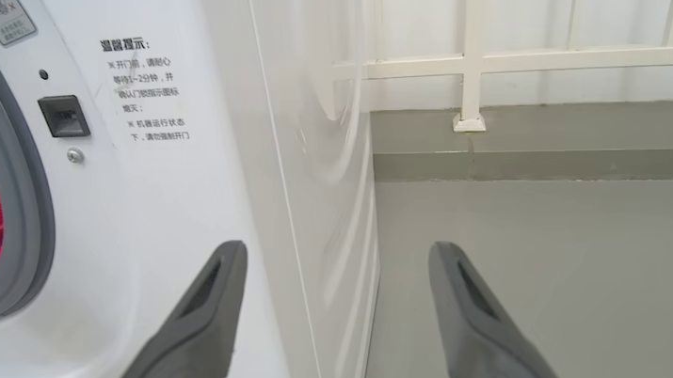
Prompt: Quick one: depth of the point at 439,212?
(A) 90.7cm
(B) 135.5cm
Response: A

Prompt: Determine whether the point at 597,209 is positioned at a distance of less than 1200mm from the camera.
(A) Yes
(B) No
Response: A

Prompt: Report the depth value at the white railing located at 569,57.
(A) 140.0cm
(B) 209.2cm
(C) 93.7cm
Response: C

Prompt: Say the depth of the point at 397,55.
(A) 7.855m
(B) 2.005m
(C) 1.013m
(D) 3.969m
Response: C

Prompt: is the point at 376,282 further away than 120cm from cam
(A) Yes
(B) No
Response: B

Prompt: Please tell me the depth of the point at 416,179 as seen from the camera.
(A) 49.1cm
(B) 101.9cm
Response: B

